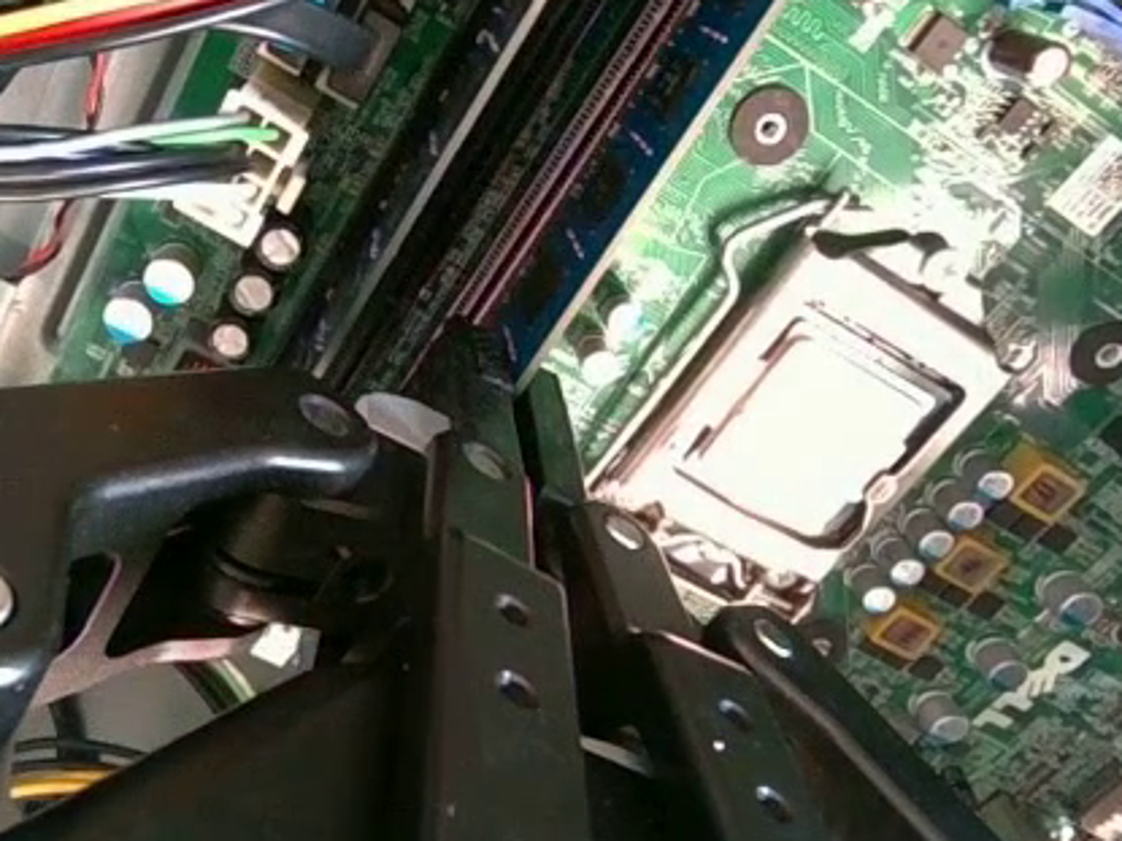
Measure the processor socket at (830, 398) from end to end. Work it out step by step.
Real size ≈ 5.4 cm
Opposite edges: (711, 536), (921, 293)
Size in the image = √((921 − 711)² + (536 − 293)²) = 321 px
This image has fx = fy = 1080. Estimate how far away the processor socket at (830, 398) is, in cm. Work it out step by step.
Depth = focal length × real size ÷ size in the image = 1080 × 5.4 ÷ 321 = 18.2 cm
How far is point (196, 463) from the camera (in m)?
0.099
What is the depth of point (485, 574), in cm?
10.0
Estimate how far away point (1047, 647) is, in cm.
21.4
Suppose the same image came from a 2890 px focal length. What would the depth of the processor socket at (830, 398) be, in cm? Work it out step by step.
Depth = focal length × real size ÷ size in the image = 2890 × 5.4 ÷ 321 = 48.6 cm
